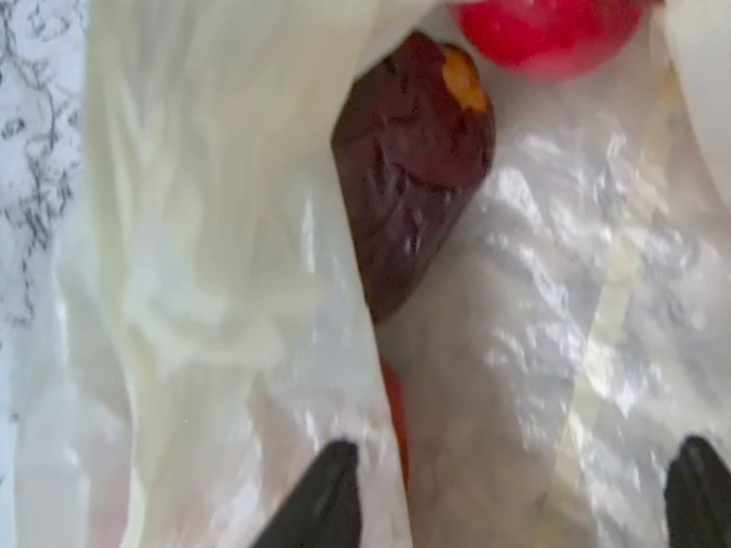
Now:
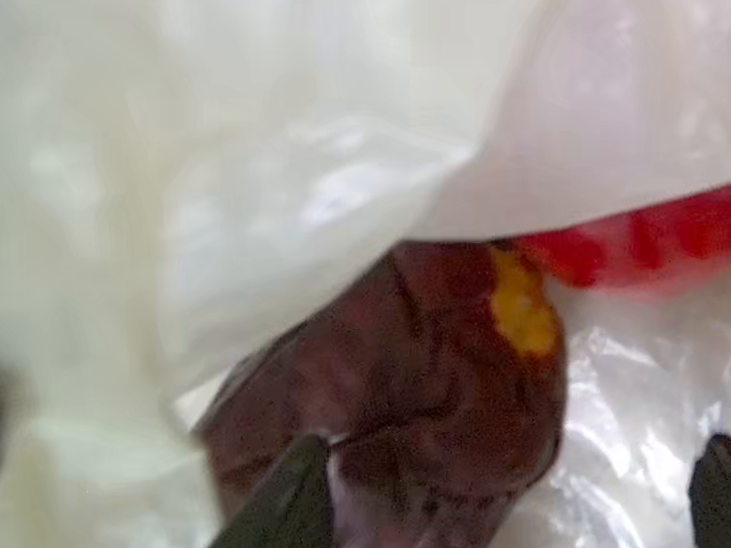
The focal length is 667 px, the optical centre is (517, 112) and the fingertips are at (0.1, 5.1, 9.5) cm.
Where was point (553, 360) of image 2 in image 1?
[484, 116]
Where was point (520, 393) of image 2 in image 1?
[461, 123]
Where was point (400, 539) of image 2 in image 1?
[385, 203]
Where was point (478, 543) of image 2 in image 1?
[432, 222]
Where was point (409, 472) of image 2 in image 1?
[389, 155]
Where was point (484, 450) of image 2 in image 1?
[432, 145]
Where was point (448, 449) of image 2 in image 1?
[414, 145]
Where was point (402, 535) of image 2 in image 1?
[385, 201]
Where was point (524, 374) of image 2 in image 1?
[464, 115]
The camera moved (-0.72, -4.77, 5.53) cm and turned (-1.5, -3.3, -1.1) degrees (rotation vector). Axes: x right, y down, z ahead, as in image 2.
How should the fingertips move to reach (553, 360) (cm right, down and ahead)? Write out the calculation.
Same point in image 1: (484, 116)
Lens distortion: small
Without the rotation = (484, 116) rotated by (1.5, 3.3, 1.1) degrees = (523, 98)
Shift in y = 98 - 360 = -262 px
Pixels from centre = 98 - 112 = -14 px
Depth = (focal length * move down - pixels from centre * move ahead) / shift = (667 * (-4.77) - (-14) * 5.53) / (-262) = (-3181.59 - (-77.42)) / (-262) = -3104.17 / (-262) = 11.8 cm
Right of the camera: about 0.6 cm
Down from the camera: about 4.1 cm
Offset = (right, down, depth) - fingertips = (0.6, 4.1, 11.8) - (0.1, 5.1, 9.5) = (0.5, -1.0, 2.3) cm
Is that point where the fingertips would close? no
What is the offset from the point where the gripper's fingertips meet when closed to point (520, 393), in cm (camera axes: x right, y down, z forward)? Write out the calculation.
Same point in image 1: (461, 123)
Lens distortion: small
Without the rotation = (461, 123) rotated by (1.5, 3.3, 1.1) degrees = (500, 105)
Shift in y = 105 - 393 = -288 px
Pixels from centre = 105 - 112 = -7 px
Depth = (focal length * move down - pixels from centre * move ahead) / shift = (667 * (-4.77) - (-7) * 5.53) / (-288) = (-3181.59 - (-38.71)) / (-288) = -3142.88 / (-288) = 10.9 cm
Right of the camera: about 0.0 cm
Down from the camera: about 4.3 cm
Offset = (right, down, depth) - fingertips = (0.0, 4.3, 10.9) - (0.1, 5.1, 9.5) = (-0.1, -0.8, 1.4) cm
Is that point where the fingertips would close? no
